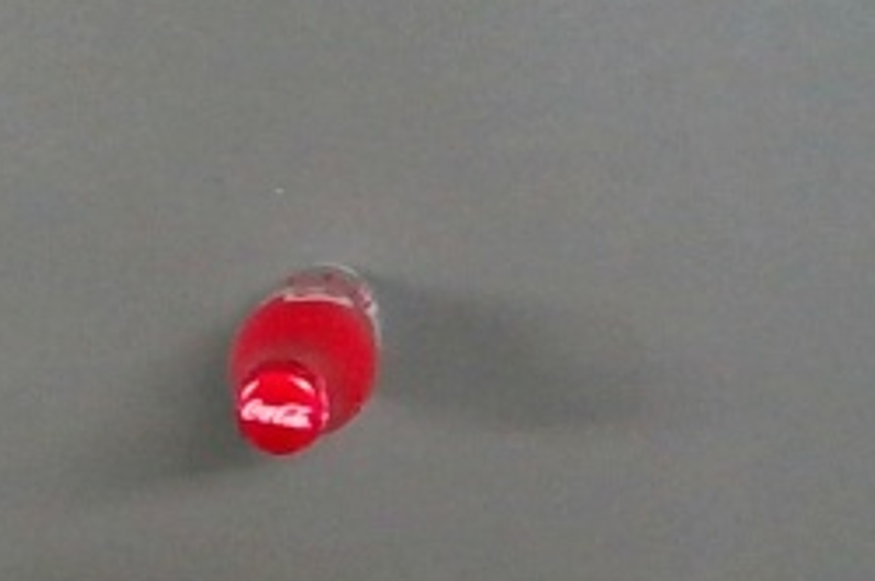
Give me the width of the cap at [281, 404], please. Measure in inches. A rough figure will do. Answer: 1 in
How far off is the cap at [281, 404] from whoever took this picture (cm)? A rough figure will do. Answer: 41 cm
